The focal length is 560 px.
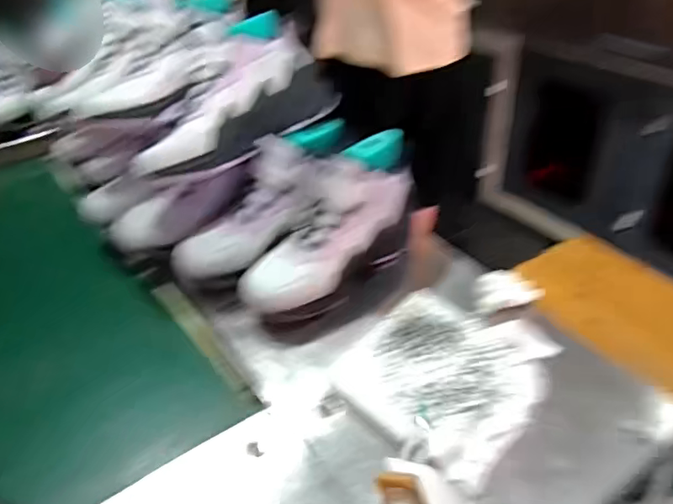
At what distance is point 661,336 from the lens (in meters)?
0.894

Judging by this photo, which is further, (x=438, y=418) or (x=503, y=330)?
(x=503, y=330)

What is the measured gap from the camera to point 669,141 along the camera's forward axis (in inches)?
57.32

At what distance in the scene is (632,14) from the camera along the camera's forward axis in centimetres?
157.9

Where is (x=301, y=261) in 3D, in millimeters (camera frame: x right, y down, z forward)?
(-37, 10, 593)

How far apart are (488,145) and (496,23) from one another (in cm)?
39.8

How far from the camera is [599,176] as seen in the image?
160.2cm

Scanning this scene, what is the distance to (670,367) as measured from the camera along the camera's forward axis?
87.4cm

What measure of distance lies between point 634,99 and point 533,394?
1.258 metres

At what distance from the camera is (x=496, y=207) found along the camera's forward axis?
201.4cm

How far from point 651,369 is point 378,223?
569 mm

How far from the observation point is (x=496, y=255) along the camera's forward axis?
6.788ft

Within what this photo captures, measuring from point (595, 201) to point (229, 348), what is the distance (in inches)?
54.36

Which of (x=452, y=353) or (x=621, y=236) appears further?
(x=621, y=236)

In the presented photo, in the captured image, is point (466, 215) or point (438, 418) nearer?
point (438, 418)

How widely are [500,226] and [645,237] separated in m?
0.547

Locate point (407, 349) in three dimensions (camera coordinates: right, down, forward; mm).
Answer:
(69, 94, 545)

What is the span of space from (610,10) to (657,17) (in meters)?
0.136

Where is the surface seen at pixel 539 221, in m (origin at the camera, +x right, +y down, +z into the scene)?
(0.685, -0.104, 1.900)

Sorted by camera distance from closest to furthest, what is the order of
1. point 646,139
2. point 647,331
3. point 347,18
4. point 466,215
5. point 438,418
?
1. point 438,418
2. point 647,331
3. point 347,18
4. point 646,139
5. point 466,215

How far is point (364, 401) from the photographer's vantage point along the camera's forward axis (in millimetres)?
507

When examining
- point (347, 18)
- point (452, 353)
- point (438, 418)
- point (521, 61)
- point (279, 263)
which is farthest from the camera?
point (521, 61)

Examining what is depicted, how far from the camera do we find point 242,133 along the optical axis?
61.6 cm
